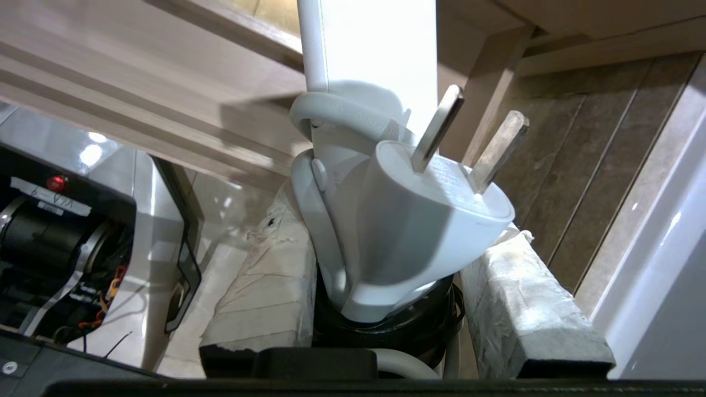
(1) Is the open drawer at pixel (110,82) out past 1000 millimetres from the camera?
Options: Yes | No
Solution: No
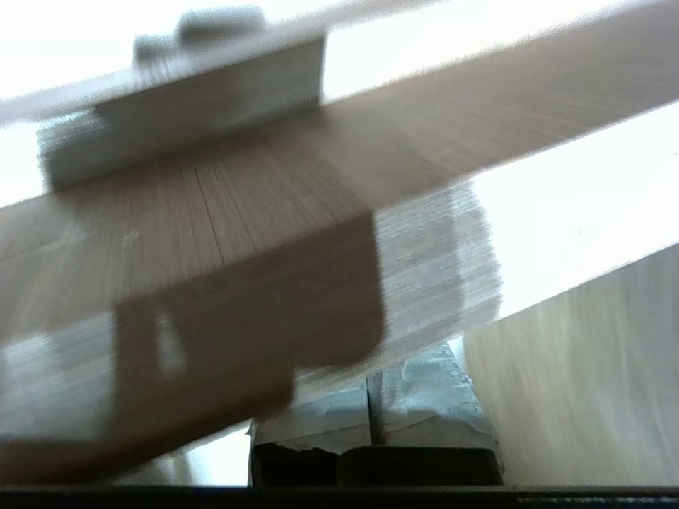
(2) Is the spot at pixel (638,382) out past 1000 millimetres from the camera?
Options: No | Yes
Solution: No
